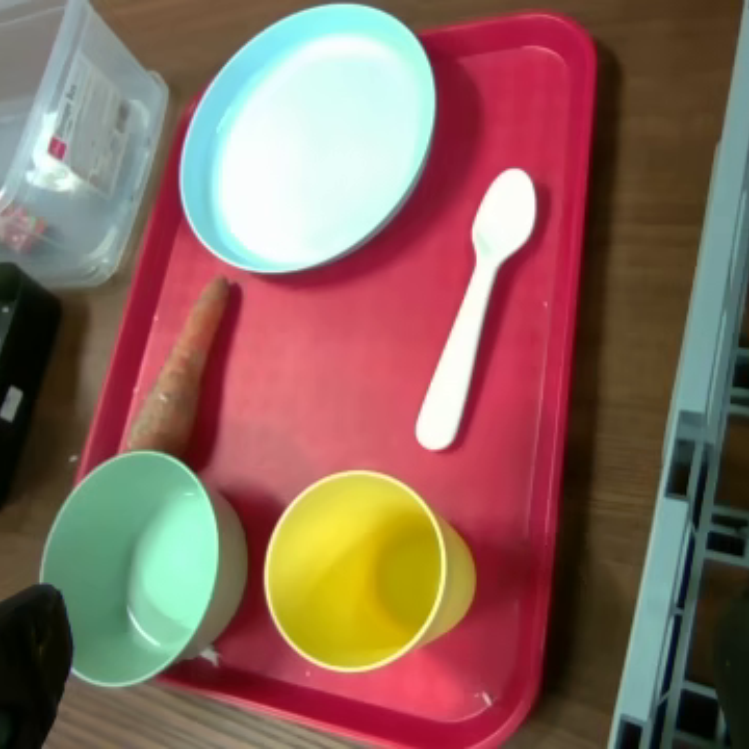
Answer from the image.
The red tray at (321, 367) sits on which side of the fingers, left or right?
Left

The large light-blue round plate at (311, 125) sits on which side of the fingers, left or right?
Left

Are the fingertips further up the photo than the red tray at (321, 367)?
No

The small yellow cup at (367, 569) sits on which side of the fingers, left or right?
Left

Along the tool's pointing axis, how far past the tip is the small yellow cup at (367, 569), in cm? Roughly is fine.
19 cm

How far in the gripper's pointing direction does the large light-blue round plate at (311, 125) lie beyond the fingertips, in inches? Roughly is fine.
16 in

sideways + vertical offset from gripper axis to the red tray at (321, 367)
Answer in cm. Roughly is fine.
Left: 4 cm / down: 9 cm

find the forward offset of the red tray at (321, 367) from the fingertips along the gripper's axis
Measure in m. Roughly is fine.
0.29 m

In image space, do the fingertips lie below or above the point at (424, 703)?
Above

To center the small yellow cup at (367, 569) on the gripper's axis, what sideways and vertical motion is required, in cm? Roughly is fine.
Left: 1 cm / down: 15 cm

